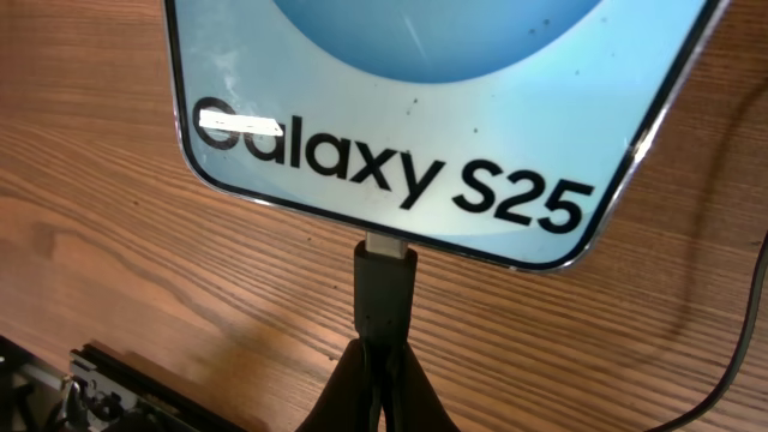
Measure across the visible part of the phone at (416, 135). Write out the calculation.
True size ~ 7.3 cm
Edge pixels: (179, 135), (654, 135)
Size in the image = 654 - 179 = 475 px
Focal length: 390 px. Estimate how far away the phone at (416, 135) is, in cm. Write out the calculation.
Distance from the camera = focal length * true size / size in the image = 390 * 7.3 / 475 = 6.0 cm
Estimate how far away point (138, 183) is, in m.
0.38
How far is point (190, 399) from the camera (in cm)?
39.2
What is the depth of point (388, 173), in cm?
6.1
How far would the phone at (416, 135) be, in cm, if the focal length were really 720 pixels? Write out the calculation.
Distance from the camera = focal length * true size / size in the image = 720 * 7.3 / 475 = 11.1 cm
